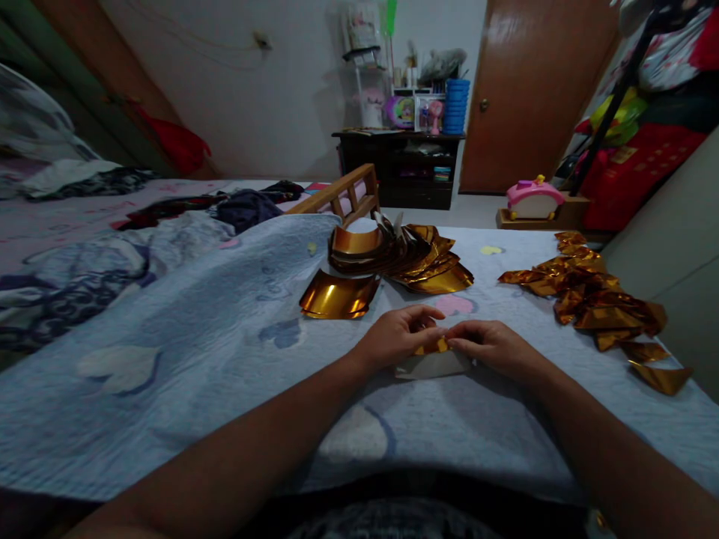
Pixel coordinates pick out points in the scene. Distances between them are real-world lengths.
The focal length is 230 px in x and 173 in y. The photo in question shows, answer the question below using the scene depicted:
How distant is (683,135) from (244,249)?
135.1 cm

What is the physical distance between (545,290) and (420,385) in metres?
0.300

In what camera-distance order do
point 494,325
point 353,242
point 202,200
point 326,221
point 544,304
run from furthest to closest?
point 202,200 → point 326,221 → point 353,242 → point 544,304 → point 494,325

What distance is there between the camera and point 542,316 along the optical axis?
1.093 ft

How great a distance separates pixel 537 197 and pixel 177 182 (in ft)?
6.128

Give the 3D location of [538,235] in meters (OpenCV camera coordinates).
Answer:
(0.474, -0.123, 0.525)

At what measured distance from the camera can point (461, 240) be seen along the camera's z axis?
1.899ft

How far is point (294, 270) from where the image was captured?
64.1cm

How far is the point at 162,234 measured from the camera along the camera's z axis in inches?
23.51

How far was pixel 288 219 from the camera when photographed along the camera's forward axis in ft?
1.971

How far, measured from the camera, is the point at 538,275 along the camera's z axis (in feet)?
1.242

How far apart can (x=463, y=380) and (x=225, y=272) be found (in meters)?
0.440

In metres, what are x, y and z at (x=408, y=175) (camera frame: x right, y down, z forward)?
(0.403, -1.039, 1.869)

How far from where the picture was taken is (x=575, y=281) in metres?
0.335

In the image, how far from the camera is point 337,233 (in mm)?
518

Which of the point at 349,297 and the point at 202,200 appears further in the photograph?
the point at 202,200

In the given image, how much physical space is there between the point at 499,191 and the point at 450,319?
234.8cm

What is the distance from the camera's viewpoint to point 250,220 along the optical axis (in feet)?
2.064

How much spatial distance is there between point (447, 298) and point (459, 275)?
2.52 inches

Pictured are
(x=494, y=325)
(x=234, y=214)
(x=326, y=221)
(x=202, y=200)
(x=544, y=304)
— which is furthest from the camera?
(x=202, y=200)

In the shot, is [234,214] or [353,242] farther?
[234,214]

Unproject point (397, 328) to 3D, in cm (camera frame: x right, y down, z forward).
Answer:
(4.8, 9.7, 28.5)

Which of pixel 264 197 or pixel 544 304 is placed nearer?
pixel 544 304
